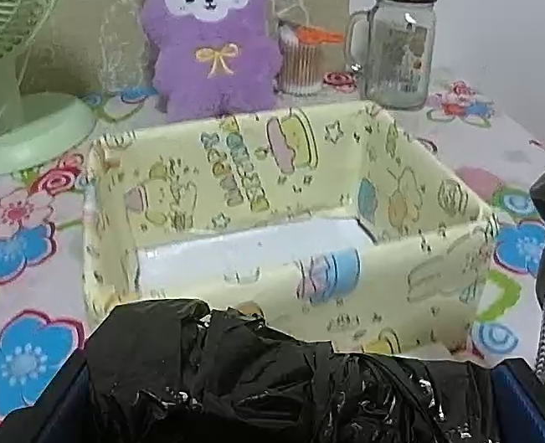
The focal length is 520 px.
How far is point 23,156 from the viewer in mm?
481

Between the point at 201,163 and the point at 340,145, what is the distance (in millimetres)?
98

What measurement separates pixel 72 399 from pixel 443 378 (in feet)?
0.255

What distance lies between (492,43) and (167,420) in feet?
2.483

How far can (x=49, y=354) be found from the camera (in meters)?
0.294

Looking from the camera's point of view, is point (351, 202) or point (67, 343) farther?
point (351, 202)

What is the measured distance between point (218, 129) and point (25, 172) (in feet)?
0.861

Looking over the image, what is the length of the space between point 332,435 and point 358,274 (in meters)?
0.124

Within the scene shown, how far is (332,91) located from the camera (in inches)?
24.24

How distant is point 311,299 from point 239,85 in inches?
14.14

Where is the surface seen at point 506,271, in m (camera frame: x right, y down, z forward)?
(0.170, 0.037, 0.347)

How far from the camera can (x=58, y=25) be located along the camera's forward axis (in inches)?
22.62

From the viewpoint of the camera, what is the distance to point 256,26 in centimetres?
52.9

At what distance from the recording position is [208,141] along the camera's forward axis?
1.074 ft

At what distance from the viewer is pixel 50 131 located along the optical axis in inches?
19.88

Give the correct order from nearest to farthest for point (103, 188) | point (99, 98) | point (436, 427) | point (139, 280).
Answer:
1. point (436, 427)
2. point (103, 188)
3. point (139, 280)
4. point (99, 98)

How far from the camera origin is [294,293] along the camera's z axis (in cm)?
21.0

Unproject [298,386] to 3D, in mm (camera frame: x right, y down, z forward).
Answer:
(5, 34, 101)

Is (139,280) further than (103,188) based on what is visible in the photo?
Yes

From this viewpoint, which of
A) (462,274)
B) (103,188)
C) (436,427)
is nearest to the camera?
(436,427)

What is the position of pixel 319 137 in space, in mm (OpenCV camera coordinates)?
(32, -57, 348)

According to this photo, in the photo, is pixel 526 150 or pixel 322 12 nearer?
pixel 526 150

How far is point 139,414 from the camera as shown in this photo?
93mm
